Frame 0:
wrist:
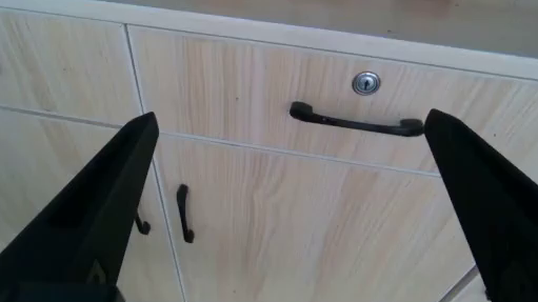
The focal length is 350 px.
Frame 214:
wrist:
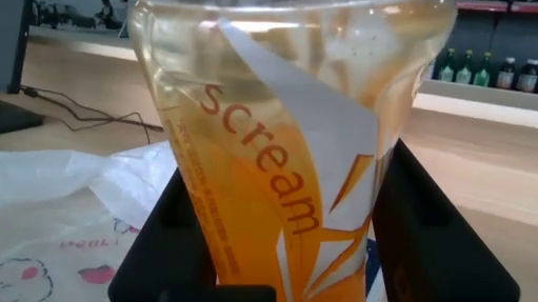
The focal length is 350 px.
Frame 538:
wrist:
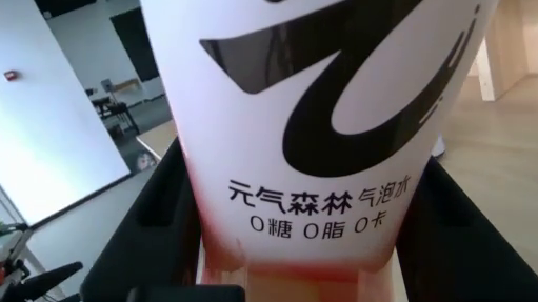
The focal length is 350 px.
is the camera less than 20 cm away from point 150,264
yes
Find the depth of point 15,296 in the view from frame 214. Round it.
In camera coordinates, point 15,296 in the view from frame 214 has a depth of 30 cm.
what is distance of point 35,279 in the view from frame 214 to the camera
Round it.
Looking through the camera, point 35,279 in the view from frame 214 is about 32 cm away.
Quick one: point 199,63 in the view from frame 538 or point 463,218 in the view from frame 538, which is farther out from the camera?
Comparing point 199,63 in the view from frame 538 and point 463,218 in the view from frame 538, the more distant object is point 463,218 in the view from frame 538.
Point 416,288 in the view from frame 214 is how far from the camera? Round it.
The range from the camera to point 416,288 in the view from frame 214 is 7 cm.
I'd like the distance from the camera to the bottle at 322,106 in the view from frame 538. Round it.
Measured from the camera, the bottle at 322,106 in the view from frame 538 is 6 cm away.
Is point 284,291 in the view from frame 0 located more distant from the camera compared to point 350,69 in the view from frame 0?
yes
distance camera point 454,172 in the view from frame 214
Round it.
Judging by eye, point 454,172 in the view from frame 214 is 50 cm from the camera.
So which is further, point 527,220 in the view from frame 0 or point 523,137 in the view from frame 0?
Ranking point 527,220 in the view from frame 0 and point 523,137 in the view from frame 0 by depth, the farther comes out as point 523,137 in the view from frame 0.
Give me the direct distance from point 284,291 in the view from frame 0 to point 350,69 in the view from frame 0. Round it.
The 3D distance between point 284,291 in the view from frame 0 and point 350,69 in the view from frame 0 comes to 57 cm.
